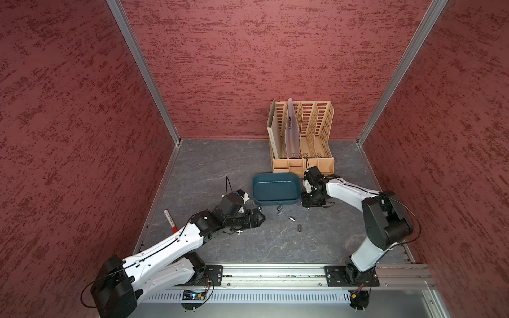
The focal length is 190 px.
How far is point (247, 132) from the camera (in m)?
1.23
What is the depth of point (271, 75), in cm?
93.3
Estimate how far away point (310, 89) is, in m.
0.99
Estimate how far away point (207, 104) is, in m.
1.06
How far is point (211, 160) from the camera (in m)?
1.13
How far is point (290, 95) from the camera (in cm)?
101.9
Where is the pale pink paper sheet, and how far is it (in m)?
(292, 144), 1.201 m
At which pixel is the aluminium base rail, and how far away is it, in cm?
(241, 278), 75.9 cm
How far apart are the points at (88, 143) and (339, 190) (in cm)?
83.1
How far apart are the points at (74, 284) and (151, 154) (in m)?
0.57
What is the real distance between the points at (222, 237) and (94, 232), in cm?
45.4
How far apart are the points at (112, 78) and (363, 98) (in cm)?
115.9
